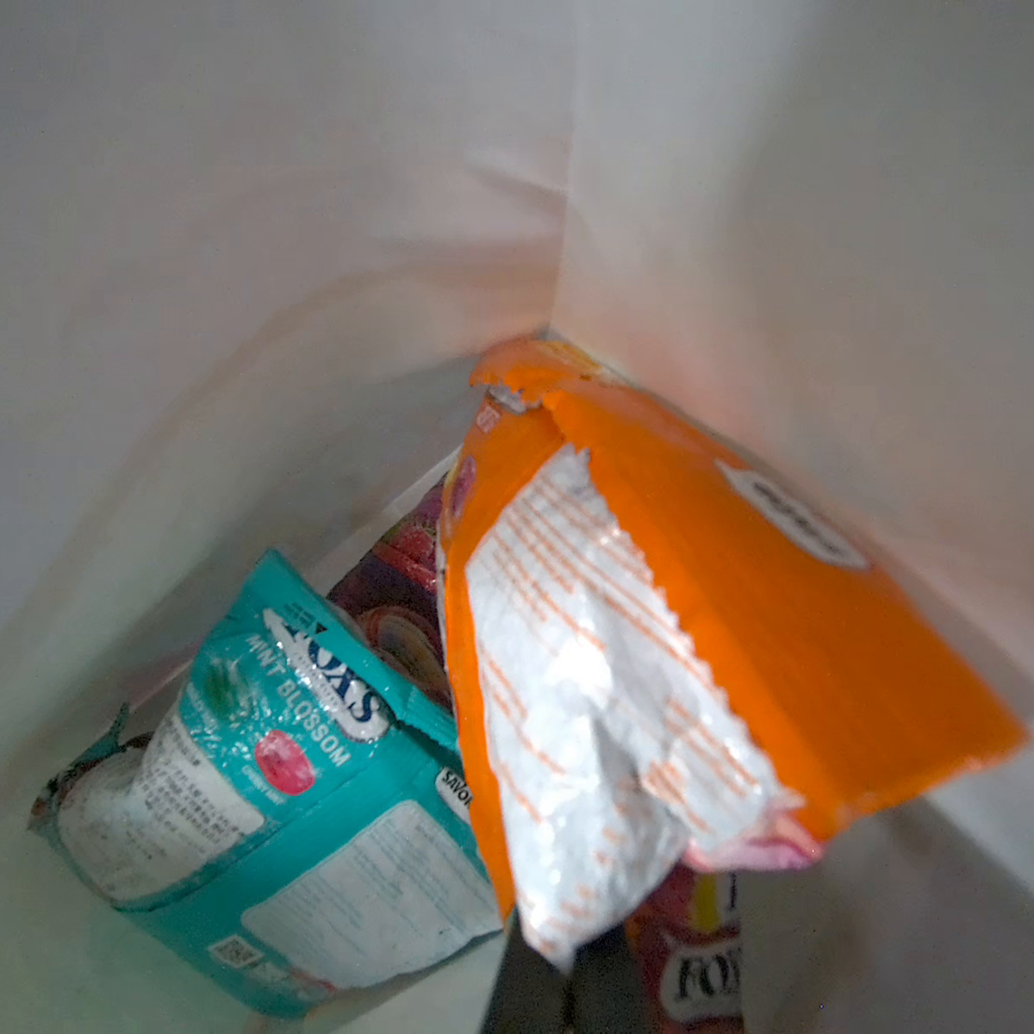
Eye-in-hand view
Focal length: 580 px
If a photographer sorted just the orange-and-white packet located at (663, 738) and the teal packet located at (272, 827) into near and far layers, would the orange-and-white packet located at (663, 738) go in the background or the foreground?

the foreground

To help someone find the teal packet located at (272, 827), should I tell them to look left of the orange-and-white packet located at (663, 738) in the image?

yes

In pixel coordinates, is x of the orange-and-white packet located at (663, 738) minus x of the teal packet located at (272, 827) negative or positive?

positive

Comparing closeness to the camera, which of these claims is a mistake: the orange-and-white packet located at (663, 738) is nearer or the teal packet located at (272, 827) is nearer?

the teal packet is nearer

